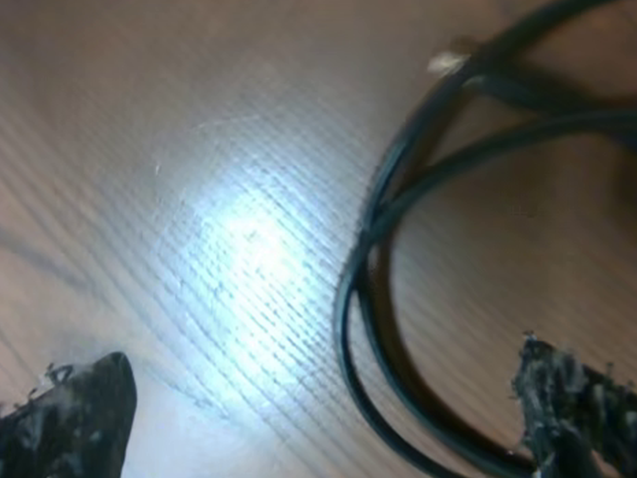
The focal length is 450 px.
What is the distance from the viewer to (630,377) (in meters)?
0.145

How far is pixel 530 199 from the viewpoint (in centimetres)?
14.1

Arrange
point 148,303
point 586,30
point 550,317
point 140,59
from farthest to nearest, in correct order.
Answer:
point 148,303
point 140,59
point 550,317
point 586,30

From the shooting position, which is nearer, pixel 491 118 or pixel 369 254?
pixel 491 118

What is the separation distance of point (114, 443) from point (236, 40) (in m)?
0.130

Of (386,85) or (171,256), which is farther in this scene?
(171,256)

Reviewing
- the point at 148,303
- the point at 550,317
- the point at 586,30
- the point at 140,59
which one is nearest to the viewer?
the point at 586,30

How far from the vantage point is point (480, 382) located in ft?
0.525

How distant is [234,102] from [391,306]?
0.307ft

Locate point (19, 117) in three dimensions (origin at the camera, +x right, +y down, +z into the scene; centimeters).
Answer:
(-13.2, -5.4, 19.2)

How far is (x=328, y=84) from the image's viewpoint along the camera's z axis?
0.150m

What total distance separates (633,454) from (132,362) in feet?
0.649

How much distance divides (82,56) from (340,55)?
0.107 metres

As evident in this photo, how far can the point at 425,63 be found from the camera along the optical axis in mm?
140

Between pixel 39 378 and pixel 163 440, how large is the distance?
78 millimetres

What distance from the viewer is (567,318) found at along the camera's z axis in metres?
0.146

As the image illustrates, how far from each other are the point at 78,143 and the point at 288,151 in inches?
3.74

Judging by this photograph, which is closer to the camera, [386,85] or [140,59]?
[386,85]

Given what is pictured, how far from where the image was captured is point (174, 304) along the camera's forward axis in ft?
0.628

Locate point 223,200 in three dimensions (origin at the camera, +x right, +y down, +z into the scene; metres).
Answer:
(-0.037, -0.015, 0.172)

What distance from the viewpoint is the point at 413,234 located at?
6.07 inches

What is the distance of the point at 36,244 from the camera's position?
0.682ft

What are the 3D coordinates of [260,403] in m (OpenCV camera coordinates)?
(-0.025, 0.070, 0.191)
